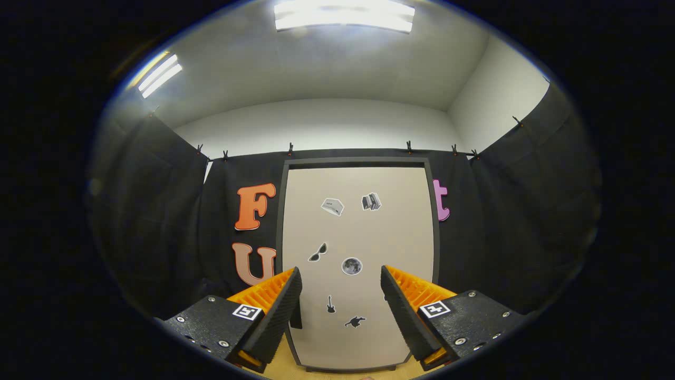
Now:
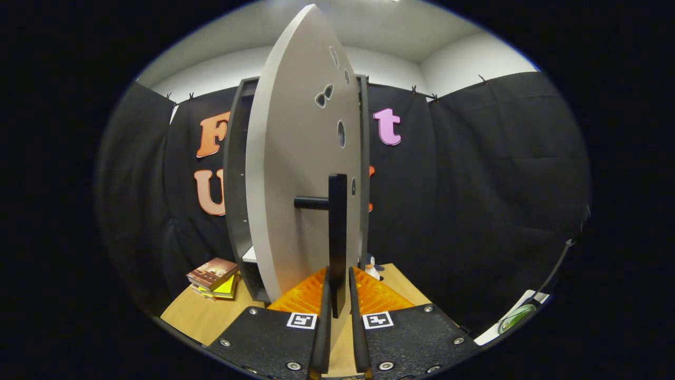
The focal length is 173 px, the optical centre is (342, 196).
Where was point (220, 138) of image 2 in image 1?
[260, 214]
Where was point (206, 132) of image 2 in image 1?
[245, 204]
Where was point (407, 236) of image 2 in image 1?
hidden
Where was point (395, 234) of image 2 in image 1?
hidden
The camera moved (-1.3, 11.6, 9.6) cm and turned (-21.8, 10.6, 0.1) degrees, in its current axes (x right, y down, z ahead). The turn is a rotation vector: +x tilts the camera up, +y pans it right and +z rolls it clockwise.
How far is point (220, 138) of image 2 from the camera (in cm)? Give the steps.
Same point in image 1: (260, 214)
Lens distortion: too large to triangulate
Depth by eye ~ 72.4 cm
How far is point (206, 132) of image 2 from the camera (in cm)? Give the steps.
Same point in image 1: (245, 204)
Lens distortion: too large to triangulate
Depth by eye ~ 67.9 cm
